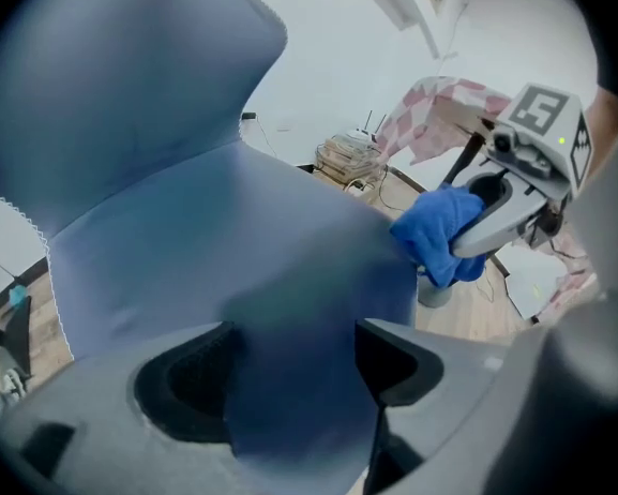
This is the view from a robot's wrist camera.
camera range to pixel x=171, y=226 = 5.1 inches
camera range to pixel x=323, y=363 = 4.0 inches
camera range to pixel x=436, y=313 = 26.3 inches
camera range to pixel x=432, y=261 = 4.9 inches
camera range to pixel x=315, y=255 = 6.3 inches
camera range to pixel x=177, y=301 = 3.8 inches
